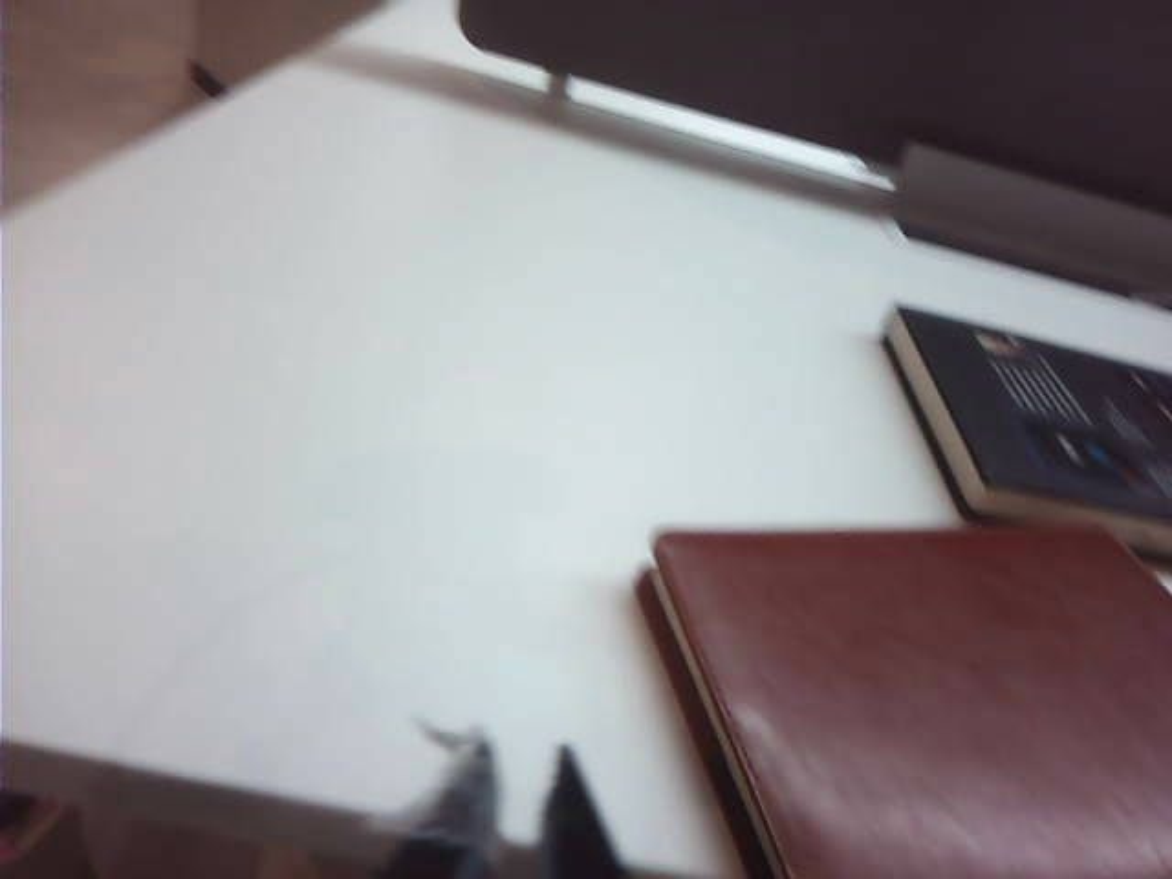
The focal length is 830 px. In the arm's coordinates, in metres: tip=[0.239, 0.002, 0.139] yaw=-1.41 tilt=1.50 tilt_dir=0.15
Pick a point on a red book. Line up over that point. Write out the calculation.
Red book: at (934, 696)
Spot straight below the gripper: below the image
Error right in the image ≈ 0.135 m
Error up in the image ≈ 0.117 m
Image right, in the arm's axes = (cos(yaw), sin(yaw)) = (cos(-1.41), sin(-1.41)) = (0.160, -0.987)
Image up, in the arm's axes = (-sin(yaw), cos(yaw)) = (0.987, 0.160)
Move = error right · image right + error up · image up = 0.135 · (0.160, -0.987) + 0.117 · (0.987, 0.160) = (0.137, -0.115) m
New position = tip + move = (0.239, 0.002) + (0.137, -0.115) = (0.376, -0.113) m
Length of the move = √(0.137² + (-0.115)²) = 0.179 m
Lined up before the move (within 0.02 m)? 0.179 ≥ 0.02, so no
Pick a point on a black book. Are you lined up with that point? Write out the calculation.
Black book: at (1053, 422)
Spot straight below the gripper: below the image
Error right in the image ≈ 0.259 m
Error up in the image ≈ 0.305 m
Image right, in the arm's axes = (cos(yaw), sin(yaw)) = (cos(-1.41), sin(-1.41)) = (0.160, -0.987)
Image up, in the arm's axes = (-sin(yaw), cos(yaw)) = (0.987, 0.160)
Move = error right · image right + error up · image up = 0.259 · (0.160, -0.987) + 0.305 · (0.987, 0.160) = (0.342, -0.207) m
New position = tip + move = (0.239, 0.002) + (0.342, -0.207) = (0.581, -0.205) m
Length of the move = √(0.342² + (-0.207)²) = 0.400 m
Lined up (within 0.02 m)? 0.400 ≥ 0.02, so no
